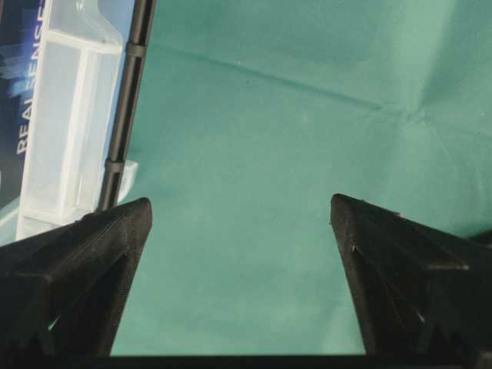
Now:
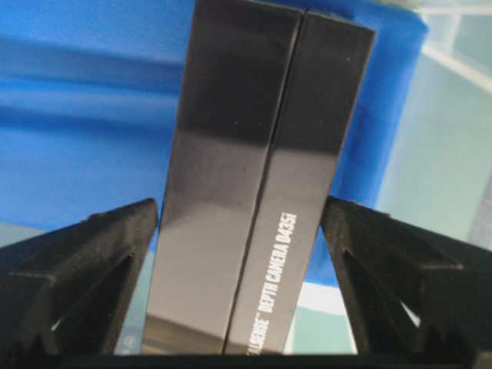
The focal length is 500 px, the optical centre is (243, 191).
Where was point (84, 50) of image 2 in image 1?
out of view
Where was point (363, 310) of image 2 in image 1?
on the gripper
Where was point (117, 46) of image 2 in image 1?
out of view
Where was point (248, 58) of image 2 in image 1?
out of view
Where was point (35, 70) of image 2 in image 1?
out of view
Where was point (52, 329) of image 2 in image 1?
on the gripper
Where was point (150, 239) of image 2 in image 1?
on the gripper
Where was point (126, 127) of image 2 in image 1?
out of view
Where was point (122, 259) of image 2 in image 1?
on the gripper
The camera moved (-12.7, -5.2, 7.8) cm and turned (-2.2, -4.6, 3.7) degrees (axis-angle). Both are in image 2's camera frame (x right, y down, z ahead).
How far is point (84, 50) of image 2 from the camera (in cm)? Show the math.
Match in image 1: out of view, so can't triangulate
Depth by eye ~ 22.6 cm
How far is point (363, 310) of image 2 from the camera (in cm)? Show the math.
Match in image 1: it moves with the camera, so can't triangulate
Depth by eye ~ 12.4 cm
